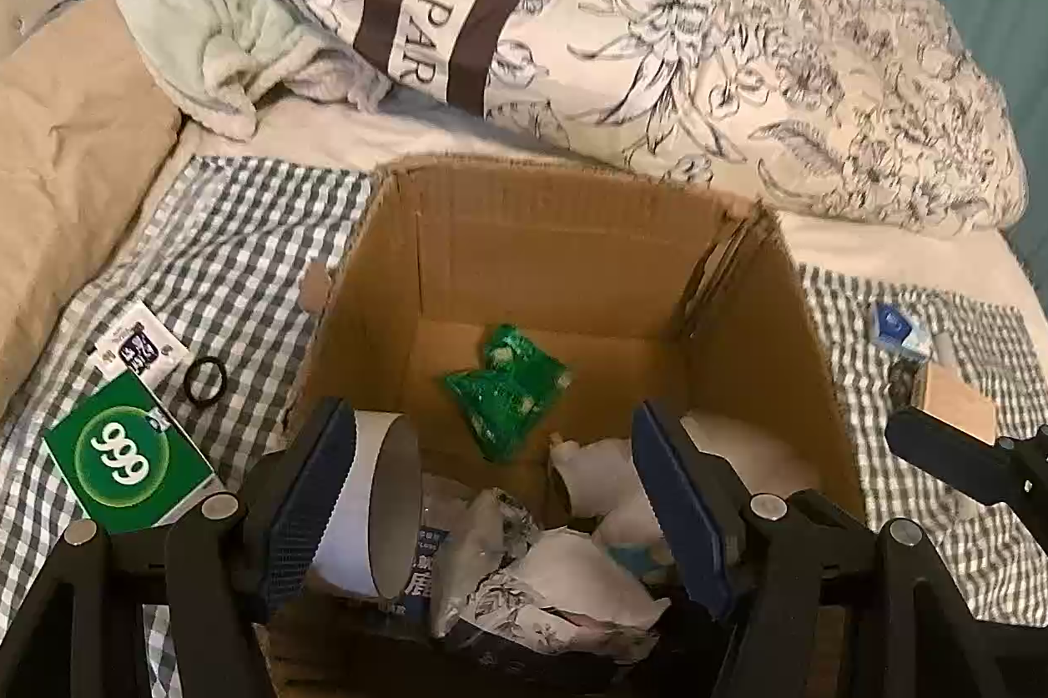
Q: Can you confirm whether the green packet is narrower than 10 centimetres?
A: Yes.
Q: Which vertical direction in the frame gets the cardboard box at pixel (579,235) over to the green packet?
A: down
